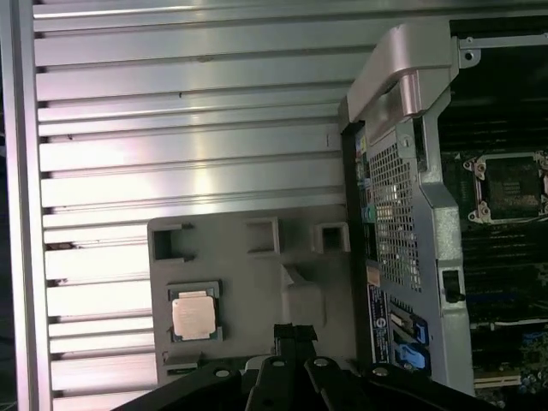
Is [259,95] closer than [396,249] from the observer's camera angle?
No

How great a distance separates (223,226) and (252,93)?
0.152 metres

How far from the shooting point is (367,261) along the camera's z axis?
1.151 feet

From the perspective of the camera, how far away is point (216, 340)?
1.146ft

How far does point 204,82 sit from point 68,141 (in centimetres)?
16.5

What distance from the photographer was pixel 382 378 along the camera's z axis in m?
0.105

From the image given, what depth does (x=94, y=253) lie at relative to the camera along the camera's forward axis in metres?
0.368

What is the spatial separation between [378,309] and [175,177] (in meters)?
0.261

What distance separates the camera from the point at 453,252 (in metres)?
0.207

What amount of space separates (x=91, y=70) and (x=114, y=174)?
0.120 metres

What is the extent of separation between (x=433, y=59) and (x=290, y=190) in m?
0.198

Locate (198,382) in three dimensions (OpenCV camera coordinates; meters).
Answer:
(-0.023, 0.052, 0.101)

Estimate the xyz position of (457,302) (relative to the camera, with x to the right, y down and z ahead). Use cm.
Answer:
(11.3, 5.7, 20.7)

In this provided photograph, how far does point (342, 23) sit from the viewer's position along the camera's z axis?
38.3 centimetres

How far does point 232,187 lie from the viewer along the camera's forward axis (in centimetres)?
37.4

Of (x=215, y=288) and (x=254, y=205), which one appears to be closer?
(x=215, y=288)

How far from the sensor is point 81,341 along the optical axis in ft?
1.196

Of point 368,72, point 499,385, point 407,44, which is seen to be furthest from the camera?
point 499,385

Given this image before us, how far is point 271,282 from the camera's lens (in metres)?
0.365

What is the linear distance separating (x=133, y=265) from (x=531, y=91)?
0.450 m

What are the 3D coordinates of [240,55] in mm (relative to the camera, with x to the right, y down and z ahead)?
(-38, -175, 382)

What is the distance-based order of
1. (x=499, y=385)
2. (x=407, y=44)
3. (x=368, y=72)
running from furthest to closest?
(x=499, y=385)
(x=368, y=72)
(x=407, y=44)

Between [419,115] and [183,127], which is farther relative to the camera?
[183,127]
